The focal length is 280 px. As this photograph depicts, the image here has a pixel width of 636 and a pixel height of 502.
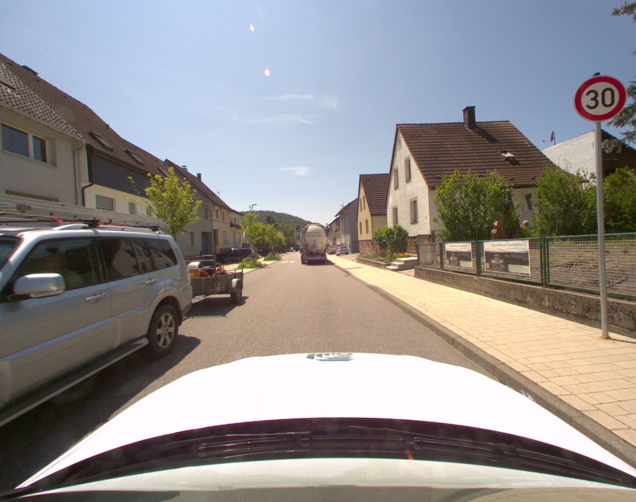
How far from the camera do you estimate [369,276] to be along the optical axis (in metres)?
13.4

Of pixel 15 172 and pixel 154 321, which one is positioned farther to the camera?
pixel 15 172

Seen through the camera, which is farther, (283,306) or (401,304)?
(283,306)

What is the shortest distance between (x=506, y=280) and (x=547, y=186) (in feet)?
21.8

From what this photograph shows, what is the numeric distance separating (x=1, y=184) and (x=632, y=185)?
893 inches

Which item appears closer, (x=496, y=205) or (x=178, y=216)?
(x=496, y=205)

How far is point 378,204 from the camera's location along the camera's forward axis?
2972cm

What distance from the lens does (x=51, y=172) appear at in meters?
13.0

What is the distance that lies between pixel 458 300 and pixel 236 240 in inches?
1662

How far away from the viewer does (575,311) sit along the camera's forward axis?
4439mm

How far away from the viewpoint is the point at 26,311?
92.4 inches

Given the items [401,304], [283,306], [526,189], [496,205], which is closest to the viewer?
[401,304]

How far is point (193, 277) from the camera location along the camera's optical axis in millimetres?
5209

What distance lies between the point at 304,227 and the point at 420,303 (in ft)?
69.7

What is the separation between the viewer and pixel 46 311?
250 cm

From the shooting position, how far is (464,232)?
10.6 meters

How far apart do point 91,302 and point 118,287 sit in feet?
1.06

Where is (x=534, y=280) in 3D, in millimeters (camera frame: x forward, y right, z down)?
(5543, 4334, 568)

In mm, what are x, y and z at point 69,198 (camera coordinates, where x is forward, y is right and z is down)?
(13879, -11824, -2501)

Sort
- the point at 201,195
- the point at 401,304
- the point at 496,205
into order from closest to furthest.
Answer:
the point at 401,304 → the point at 496,205 → the point at 201,195

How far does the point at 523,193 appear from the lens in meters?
15.3

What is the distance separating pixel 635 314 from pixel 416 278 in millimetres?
7313

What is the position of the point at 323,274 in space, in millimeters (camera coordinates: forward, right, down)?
(16248, 365, 1335)
